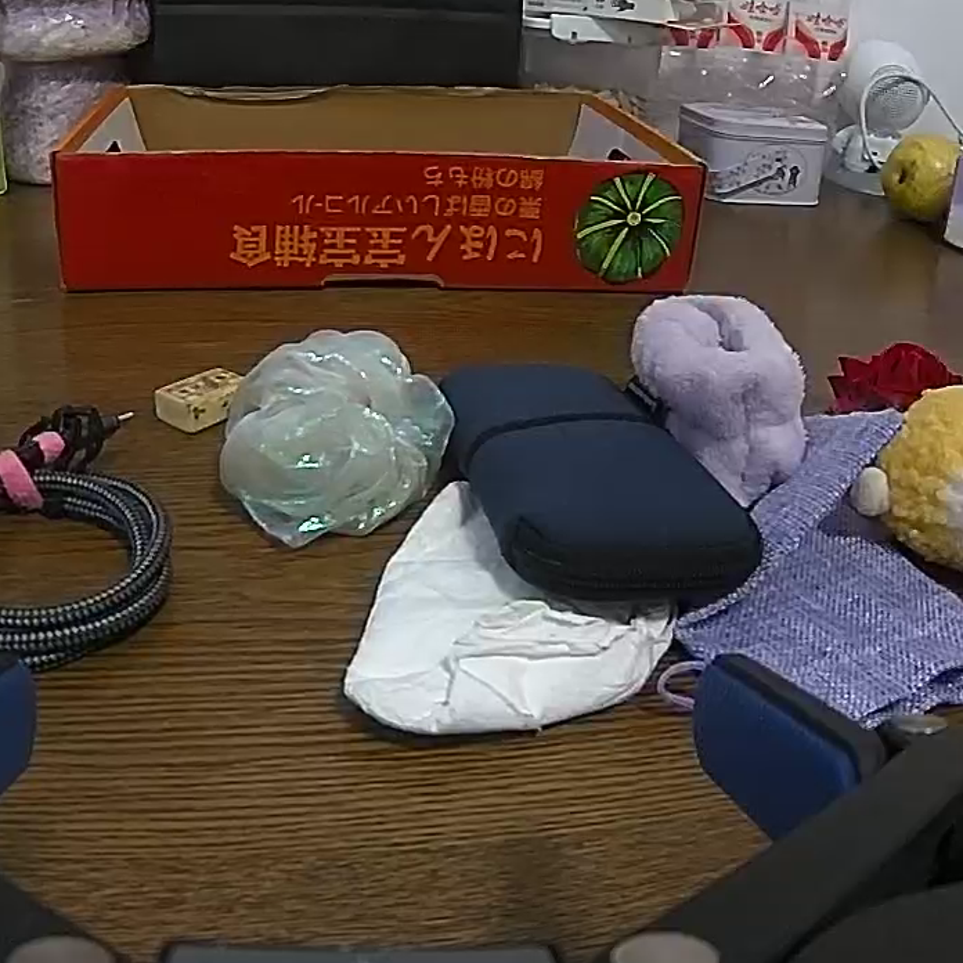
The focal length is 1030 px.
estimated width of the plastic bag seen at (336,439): 66 millimeters.
